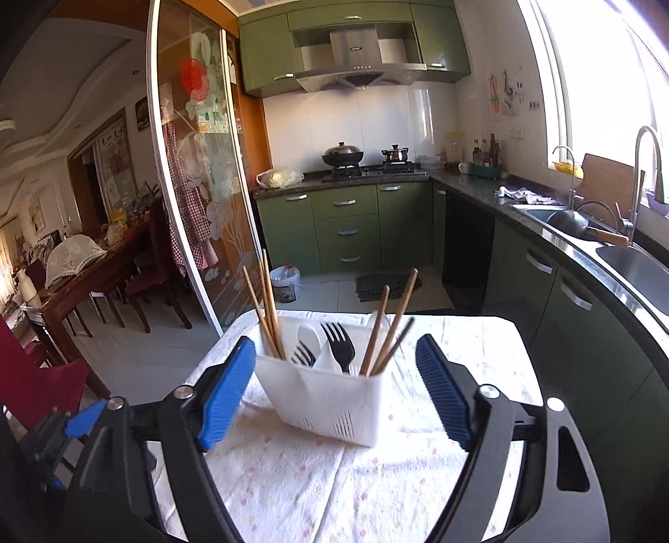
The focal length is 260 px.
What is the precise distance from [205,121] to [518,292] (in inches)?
66.24

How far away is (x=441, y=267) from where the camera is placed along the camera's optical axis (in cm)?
169.0

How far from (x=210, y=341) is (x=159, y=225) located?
2.766 ft

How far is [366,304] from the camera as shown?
175.6 centimetres

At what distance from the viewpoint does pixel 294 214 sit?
180.3 cm

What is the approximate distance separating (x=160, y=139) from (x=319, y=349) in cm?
106.5

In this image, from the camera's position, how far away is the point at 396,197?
5.533ft

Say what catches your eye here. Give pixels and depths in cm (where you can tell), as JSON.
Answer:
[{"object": "cloth-covered desk", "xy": [376, 480], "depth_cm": 22.3}, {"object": "white utensil caddy", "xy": [335, 401], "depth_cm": 22.0}, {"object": "framed scroll", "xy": [112, 165]}]

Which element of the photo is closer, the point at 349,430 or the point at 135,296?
the point at 349,430

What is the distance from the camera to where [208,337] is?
161.1 cm

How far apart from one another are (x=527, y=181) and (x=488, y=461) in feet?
5.640

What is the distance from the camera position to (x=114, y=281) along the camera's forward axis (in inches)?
65.62

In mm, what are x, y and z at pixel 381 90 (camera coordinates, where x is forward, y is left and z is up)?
(1762, -423, 1585)

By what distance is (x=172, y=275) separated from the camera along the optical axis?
1.562 metres

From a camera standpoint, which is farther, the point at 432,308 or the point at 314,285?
the point at 314,285

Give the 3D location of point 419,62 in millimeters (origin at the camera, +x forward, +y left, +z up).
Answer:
(1353, -654, 1605)

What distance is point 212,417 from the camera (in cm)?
6.9

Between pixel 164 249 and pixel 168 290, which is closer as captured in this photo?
pixel 164 249
